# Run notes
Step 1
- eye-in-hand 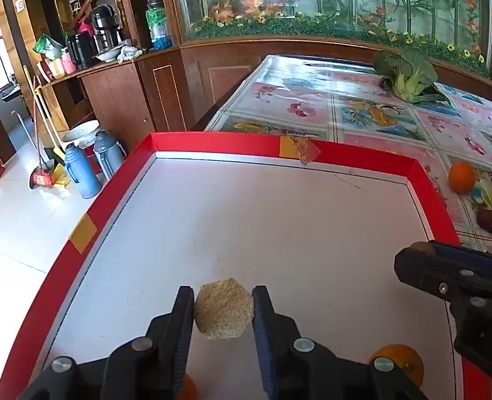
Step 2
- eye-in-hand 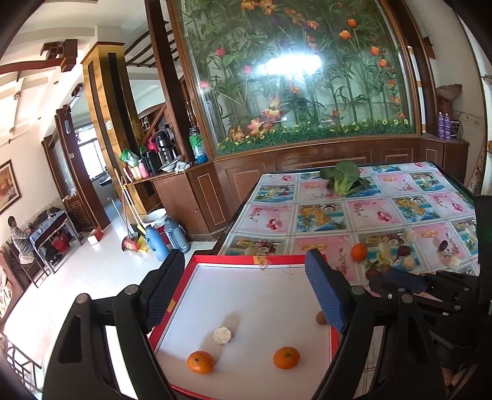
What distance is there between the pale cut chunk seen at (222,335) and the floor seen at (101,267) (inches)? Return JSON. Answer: {"answer_in": 89.9}
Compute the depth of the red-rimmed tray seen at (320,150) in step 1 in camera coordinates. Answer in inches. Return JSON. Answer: {"answer_in": 8.5}
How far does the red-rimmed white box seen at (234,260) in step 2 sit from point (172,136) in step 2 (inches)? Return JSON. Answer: {"answer_in": 67.2}
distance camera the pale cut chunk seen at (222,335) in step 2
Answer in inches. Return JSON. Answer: {"answer_in": 8.4}
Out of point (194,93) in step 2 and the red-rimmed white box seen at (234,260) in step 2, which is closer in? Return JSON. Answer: {"answer": "red-rimmed white box seen at (234,260) in step 2"}
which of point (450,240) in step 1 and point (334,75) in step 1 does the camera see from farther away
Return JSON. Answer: {"answer": "point (334,75) in step 1"}
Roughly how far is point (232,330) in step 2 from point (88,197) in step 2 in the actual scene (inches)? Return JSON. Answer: {"answer_in": 139.9}
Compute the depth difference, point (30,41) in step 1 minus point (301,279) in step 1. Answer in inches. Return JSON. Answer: {"answer_in": 37.0}
